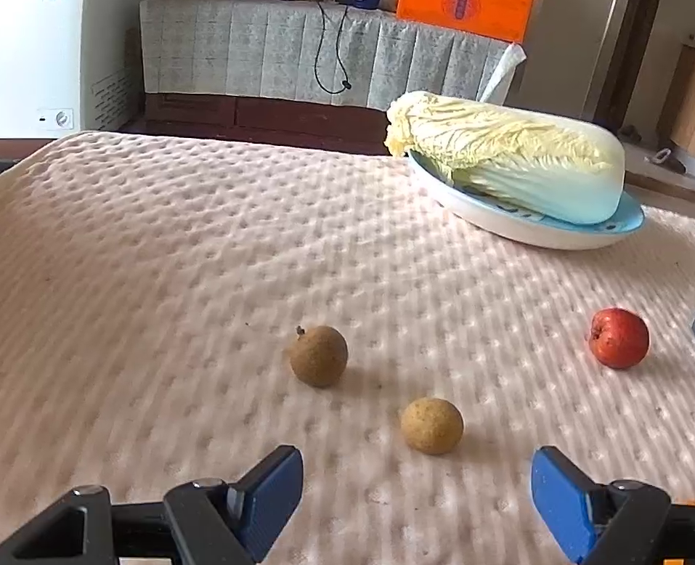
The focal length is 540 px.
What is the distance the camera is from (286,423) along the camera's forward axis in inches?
8.50

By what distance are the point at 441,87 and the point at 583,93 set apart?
759mm

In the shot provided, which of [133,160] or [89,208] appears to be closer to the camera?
[89,208]

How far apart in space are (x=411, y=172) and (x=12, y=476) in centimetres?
39.2

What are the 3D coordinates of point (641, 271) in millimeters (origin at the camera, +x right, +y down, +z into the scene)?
(230, -12, 384)

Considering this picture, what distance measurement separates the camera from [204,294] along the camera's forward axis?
11.18 inches

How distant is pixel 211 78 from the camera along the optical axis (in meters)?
1.651

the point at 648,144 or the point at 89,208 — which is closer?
the point at 89,208

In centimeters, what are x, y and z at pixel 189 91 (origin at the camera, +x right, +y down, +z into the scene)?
(-53.6, -63.7, 167.6)

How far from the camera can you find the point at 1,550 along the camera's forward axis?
0.066 m

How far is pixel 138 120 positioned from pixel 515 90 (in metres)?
1.451

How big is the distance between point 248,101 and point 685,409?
1.662 m

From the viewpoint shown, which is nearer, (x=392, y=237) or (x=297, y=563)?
(x=297, y=563)

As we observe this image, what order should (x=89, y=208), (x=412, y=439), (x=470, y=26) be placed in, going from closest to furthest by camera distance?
(x=412, y=439) → (x=89, y=208) → (x=470, y=26)

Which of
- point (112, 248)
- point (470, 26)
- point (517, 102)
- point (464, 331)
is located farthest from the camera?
point (517, 102)

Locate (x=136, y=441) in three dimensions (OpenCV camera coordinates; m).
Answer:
(-0.085, 0.060, 0.196)

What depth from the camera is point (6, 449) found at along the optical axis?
0.588ft

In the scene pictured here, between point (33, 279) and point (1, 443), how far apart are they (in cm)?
12.1

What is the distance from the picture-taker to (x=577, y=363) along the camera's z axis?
0.273 metres

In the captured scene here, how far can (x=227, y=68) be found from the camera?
5.362 ft

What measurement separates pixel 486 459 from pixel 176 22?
1733 millimetres

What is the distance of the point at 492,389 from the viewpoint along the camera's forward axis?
0.248m

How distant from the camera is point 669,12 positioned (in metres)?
2.753
